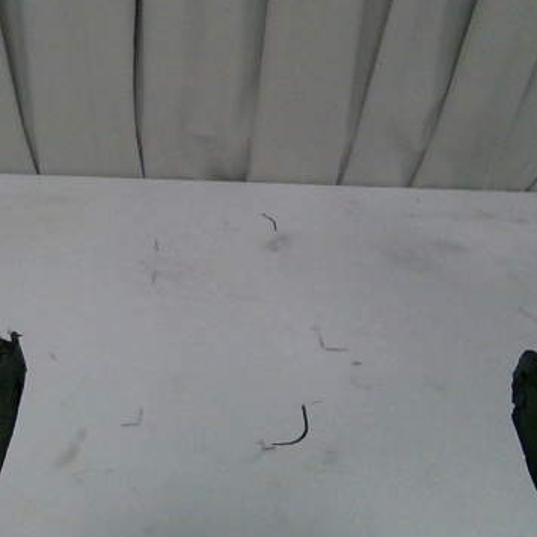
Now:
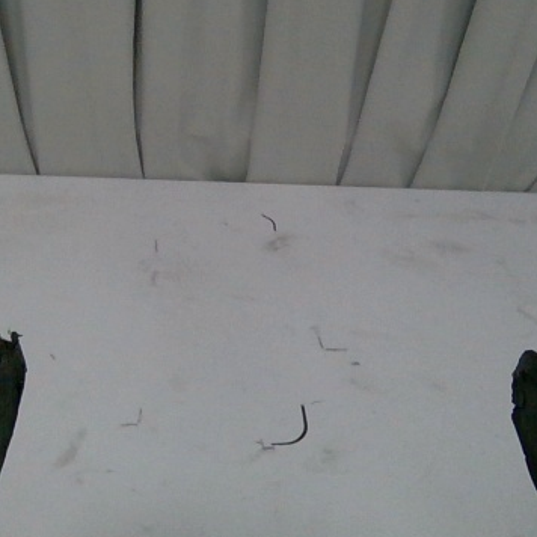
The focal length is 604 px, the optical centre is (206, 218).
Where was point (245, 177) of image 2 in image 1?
[245, 176]
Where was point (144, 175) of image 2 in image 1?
[144, 175]
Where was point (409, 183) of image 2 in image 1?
[410, 182]
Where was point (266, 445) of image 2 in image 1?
[266, 446]
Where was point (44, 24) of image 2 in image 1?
[44, 24]
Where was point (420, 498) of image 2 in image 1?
[421, 498]
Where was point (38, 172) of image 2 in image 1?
[38, 172]
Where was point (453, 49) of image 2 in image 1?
[454, 48]
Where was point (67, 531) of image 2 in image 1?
[67, 531]
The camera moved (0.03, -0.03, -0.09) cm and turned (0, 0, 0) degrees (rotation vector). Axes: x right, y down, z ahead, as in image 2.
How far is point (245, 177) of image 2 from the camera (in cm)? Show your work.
Match in image 1: (245, 176)
Lens distortion: small
Corrected for the turn = (245, 176) rotated by (0, 0, 0) degrees = (245, 176)
Parallax in y = 176 − 177 = -1 px, too small to triangulate
Estimated depth ≈ 70.9 cm
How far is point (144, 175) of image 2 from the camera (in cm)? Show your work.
Match in image 1: (144, 175)
Lens distortion: small
Corrected for the turn = (144, 175) rotated by (0, 0, 0) degrees = (144, 175)
Parallax in x = 144 − 144 = 0 px, too small to triangulate
Estimated depth ≈ 70.6 cm
